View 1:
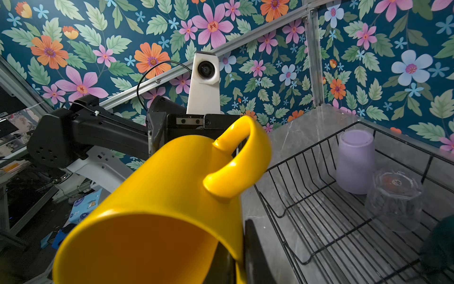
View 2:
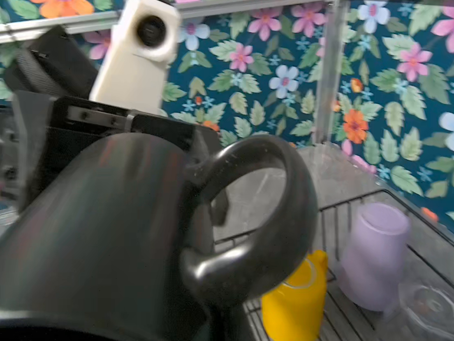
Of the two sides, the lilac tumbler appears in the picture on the right.
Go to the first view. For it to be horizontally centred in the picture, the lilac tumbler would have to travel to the left.
